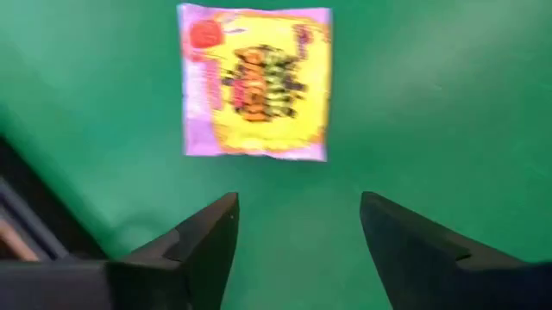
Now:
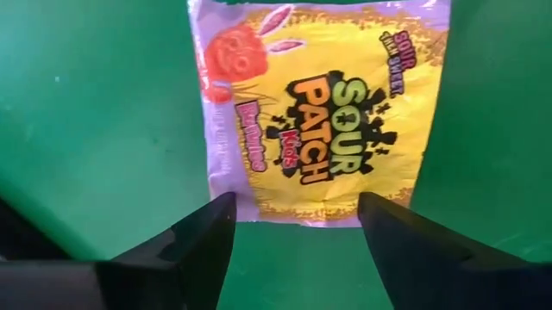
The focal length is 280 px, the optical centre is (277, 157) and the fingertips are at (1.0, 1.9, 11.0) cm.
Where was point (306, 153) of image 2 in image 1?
[249, 96]
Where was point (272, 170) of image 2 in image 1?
[227, 108]
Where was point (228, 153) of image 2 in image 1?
[198, 95]
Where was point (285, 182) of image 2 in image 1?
[237, 120]
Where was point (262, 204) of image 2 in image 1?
[219, 137]
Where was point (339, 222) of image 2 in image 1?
[280, 154]
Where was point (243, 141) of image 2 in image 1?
[208, 87]
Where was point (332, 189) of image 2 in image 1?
[271, 129]
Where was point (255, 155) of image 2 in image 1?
[216, 96]
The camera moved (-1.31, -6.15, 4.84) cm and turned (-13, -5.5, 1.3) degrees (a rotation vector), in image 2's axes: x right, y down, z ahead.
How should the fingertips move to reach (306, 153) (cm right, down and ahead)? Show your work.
In image 1: (249, 96)
Lens distortion: small
Corrected for the turn = (249, 96) rotated by (13, 5.5, -1.3) degrees = (273, 26)
Disparity in y = 26 - 153 = -127 px
Pixels from centre = 26 - 157 = -131 px
Depth = (focal length * move down - pixels from centre * move ahead) / disparity = (280 * (-6.15) - (-131) * 4.84) / (-127) = (-1722 - (-634.04)) / (-127) = -1087.96 / (-127) = 8.6 cm
Right of the camera = (x - centre x) * depth / focal length = (306 - 277) * 8.6 / 280 = 0.9 cm
Down from the camera = (y - centre y) * depth / focal length = (153 - 157) * 8.6 / 280 = -0.1 cm
From the fingertips = (right, down, depth) - fingertips = (0.9, -0.1, 8.6) - (1.0, 1.9, 11.0) = (-0.1, -2.0, -2.4) cm
Between the fingers? no
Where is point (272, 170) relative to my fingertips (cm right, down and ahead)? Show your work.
In image 1: (227, 108)
Lens distortion: small
Corrected for the turn = (227, 108) rotated by (13, 5.5, -1.3) degrees = (250, 41)
Disparity in y = 41 - 170 = -129 px
Pixels from centre = 41 - 157 = -116 px
Depth = (focal length * move down - pixels from centre * move ahead) / disparity = (280 * (-6.15) - (-116) * 4.84) / (-129) = (-1722 - (-561.44)) / (-129) = -1160.56 / (-129) = 9.0 cm
Right of the camera = (x - centre x) * depth / focal length = (272 - 277) * 9.0 / 280 = -0.2 cm
Down from the camera = (y - centre y) * depth / focal length = (170 - 157) * 9.0 / 280 = 0.4 cm
From the fingertips = (right, down, depth) - fingertips = (-0.2, 0.4, 9.0) - (1.0, 1.9, 11.0) = (-1.2, -1.5, -2.0) cm
Between the fingers? no
